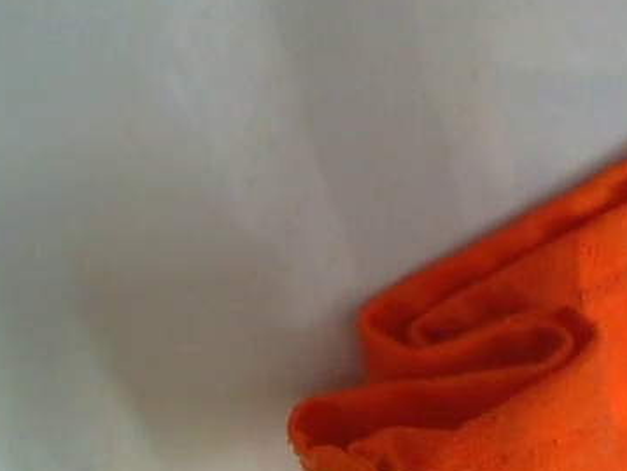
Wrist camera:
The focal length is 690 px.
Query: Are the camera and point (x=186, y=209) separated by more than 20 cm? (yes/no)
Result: no
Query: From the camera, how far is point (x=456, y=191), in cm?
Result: Maybe 10.4 cm.
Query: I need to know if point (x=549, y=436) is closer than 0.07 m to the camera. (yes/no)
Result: no
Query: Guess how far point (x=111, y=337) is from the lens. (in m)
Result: I'd say 0.092 m.
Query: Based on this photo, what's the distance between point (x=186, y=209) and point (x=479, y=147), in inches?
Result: My estimate is 1.7 in.
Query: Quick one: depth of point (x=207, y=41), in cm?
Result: Point (x=207, y=41) sits about 8.6 cm away.
